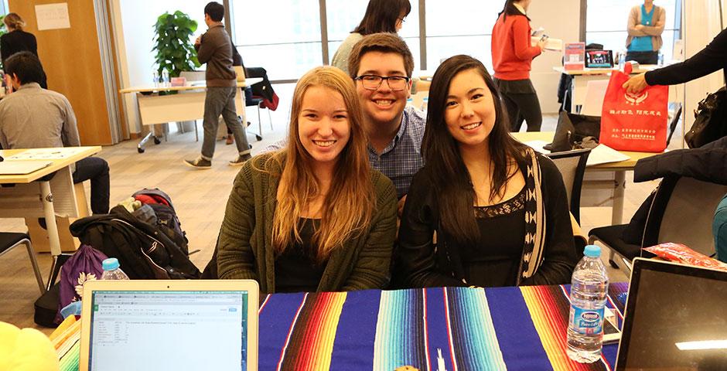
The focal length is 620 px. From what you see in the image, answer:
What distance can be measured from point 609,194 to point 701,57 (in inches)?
28.6

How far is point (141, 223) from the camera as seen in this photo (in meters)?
2.59

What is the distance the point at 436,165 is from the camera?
1.75 meters

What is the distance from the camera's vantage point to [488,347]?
1.23 metres

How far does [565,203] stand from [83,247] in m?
1.92

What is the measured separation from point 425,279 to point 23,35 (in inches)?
242

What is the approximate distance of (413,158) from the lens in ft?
6.93

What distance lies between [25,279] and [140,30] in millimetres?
5281

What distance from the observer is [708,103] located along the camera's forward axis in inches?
102

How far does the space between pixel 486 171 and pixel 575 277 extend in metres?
0.54

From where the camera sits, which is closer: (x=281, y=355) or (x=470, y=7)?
(x=281, y=355)

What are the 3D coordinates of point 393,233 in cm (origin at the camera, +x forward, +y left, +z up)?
(173, -8, -13)

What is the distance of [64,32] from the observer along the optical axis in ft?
23.4

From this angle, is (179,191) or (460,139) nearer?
(460,139)

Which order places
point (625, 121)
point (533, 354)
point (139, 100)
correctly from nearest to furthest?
1. point (533, 354)
2. point (625, 121)
3. point (139, 100)

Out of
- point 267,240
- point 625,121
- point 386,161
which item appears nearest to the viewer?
point 267,240

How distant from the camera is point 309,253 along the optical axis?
1695 millimetres

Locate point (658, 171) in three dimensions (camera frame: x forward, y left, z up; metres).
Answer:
(2.01, -0.96, 0.04)

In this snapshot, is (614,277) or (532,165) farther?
(614,277)

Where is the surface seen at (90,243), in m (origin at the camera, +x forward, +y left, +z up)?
(2.58, 1.14, -0.24)

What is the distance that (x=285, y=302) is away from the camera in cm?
147

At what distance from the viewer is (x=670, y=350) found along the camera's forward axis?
0.96m

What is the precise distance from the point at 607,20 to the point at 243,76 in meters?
5.10
